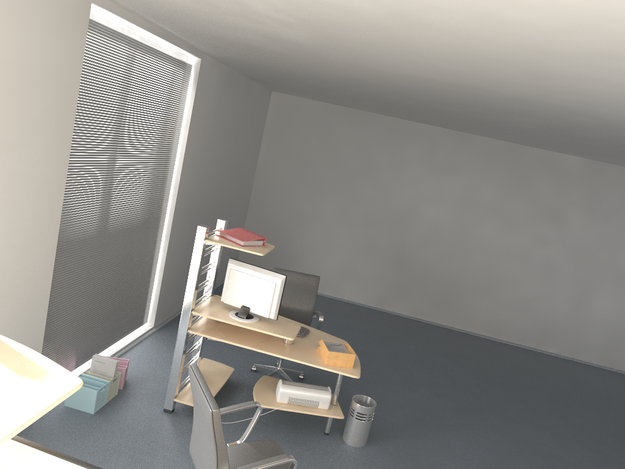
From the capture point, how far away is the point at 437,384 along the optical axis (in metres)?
6.21

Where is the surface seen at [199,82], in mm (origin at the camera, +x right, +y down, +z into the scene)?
(-1154, -1560, 5545)

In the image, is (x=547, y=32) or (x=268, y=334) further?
(x=268, y=334)

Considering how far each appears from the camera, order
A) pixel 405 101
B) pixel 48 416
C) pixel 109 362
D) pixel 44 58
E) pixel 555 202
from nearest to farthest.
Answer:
pixel 44 58
pixel 48 416
pixel 109 362
pixel 405 101
pixel 555 202

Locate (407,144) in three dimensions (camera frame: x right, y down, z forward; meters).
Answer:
(1.45, -1.37, 8.26)

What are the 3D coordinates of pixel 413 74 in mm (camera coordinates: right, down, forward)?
(722, -1145, 3868)

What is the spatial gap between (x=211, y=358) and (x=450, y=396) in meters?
2.64

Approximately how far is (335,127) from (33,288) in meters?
5.64

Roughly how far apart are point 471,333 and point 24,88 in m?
7.20

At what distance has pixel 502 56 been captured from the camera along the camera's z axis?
2727 millimetres

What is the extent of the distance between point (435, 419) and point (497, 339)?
3533 mm

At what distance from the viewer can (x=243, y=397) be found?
4907mm

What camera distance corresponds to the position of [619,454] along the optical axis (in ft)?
18.0

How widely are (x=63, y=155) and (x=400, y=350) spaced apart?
4883 millimetres

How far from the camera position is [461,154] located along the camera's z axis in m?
8.17

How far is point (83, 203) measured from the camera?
4.08m

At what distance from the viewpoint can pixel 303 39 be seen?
3.47 metres

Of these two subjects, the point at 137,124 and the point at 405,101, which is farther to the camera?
the point at 405,101

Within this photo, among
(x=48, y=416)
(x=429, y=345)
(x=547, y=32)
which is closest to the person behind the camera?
(x=547, y=32)

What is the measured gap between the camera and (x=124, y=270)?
5.05 m

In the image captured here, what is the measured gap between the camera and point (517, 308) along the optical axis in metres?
8.34

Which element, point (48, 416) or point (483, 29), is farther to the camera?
point (48, 416)

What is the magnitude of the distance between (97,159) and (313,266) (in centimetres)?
502
